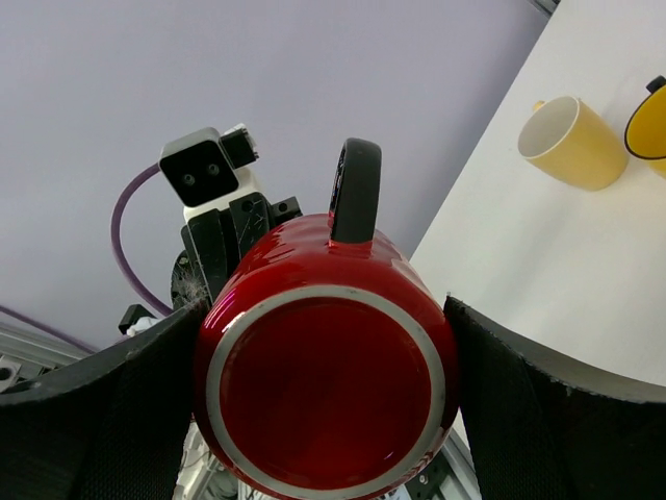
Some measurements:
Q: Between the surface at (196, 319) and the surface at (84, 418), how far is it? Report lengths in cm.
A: 5.7 centimeters.
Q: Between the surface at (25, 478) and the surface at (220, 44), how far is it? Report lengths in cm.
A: 75.5 centimeters.
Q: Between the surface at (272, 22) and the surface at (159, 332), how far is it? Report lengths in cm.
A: 72.5 centimeters.
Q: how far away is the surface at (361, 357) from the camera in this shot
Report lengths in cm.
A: 10.7 centimeters.
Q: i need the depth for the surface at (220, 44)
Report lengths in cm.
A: 69.2 centimeters.
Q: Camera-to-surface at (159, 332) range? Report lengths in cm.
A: 10.9 centimeters.
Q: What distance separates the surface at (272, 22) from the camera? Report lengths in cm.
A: 69.9 centimeters.
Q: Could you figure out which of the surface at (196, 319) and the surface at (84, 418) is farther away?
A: The surface at (196, 319).
